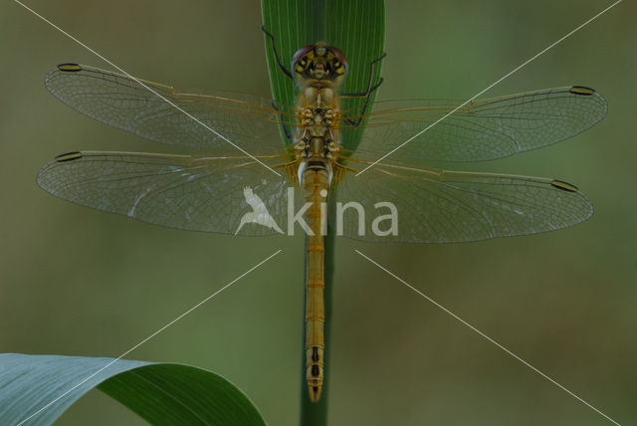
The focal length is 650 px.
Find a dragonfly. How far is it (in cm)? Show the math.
Position in the image: (319, 163)
Opposite edges: (49, 163), (590, 203)
Apparent size = √((590 − 49)² + (203 − 163)²) = 542 px
Real size ≈ 5.7 cm
Distance = focal length × real size ÷ apparent size = 650 × 5.7 ÷ 542 = 6.8 cm
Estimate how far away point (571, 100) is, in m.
0.065
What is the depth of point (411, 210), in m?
0.070
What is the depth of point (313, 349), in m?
0.061
